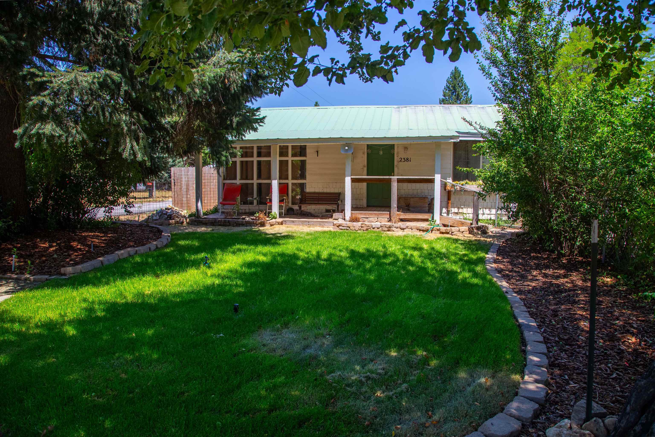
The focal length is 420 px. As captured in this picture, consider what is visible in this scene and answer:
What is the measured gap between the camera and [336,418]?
115 inches

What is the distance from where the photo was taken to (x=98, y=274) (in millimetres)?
6551

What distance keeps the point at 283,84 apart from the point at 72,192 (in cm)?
634

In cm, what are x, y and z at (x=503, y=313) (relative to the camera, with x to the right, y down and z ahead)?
(201, 109, 476)

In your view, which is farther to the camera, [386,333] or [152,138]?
[152,138]

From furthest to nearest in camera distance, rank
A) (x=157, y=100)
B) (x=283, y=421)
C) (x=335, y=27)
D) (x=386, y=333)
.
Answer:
1. (x=157, y=100)
2. (x=386, y=333)
3. (x=283, y=421)
4. (x=335, y=27)

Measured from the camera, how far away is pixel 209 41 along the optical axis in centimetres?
995

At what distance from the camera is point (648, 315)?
472cm

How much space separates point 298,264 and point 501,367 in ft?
13.4

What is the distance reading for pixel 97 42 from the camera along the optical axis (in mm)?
7727

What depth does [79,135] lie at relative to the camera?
6840mm

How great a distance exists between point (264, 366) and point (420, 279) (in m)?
3.27

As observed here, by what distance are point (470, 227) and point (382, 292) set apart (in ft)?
21.9

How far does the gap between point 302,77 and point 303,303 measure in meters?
2.98

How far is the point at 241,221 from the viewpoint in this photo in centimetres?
1335

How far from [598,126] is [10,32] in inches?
368

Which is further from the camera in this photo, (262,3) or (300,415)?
(300,415)

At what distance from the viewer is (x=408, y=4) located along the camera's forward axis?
3.87 meters

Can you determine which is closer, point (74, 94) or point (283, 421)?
point (283, 421)

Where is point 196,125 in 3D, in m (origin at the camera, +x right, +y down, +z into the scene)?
(-3.60, -2.57, 11.52)

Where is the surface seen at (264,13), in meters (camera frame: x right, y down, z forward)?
(-0.34, -1.11, 2.27)

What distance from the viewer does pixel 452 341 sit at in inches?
162

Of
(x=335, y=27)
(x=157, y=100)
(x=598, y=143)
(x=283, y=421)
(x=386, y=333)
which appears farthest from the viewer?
(x=157, y=100)
